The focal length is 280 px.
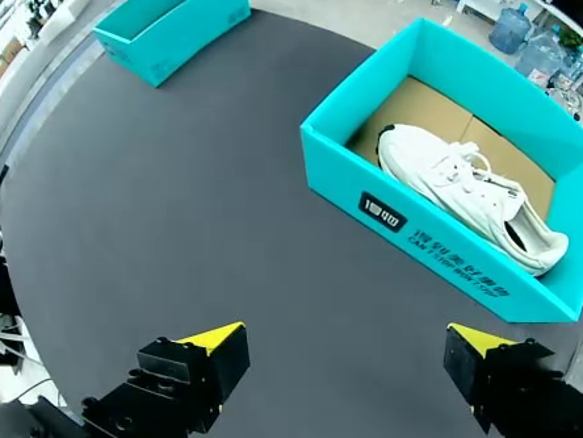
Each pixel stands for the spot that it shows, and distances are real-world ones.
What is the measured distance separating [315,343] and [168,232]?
0.889 ft

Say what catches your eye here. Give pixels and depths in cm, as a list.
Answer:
- white sneaker (468, 194): 26.0 cm

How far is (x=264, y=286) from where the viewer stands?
358mm

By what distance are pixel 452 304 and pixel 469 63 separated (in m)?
0.37

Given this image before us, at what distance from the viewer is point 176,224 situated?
15.88 inches

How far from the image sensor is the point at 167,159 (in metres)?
0.44

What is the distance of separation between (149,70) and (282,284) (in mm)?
508

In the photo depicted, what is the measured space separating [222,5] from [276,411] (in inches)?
30.22

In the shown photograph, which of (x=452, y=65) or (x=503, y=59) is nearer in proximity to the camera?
(x=452, y=65)

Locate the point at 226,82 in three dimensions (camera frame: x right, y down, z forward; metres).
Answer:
(-0.137, -0.263, 0.484)

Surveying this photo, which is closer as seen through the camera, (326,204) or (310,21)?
(326,204)

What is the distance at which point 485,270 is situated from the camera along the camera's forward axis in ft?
0.76

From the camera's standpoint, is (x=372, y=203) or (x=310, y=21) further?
(x=310, y=21)

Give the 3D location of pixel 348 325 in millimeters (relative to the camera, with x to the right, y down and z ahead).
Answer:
(69, 136, 328)

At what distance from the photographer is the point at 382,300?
33.1 centimetres

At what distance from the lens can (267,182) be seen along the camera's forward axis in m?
0.40

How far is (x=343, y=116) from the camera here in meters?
0.32

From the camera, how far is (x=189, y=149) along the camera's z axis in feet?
1.45
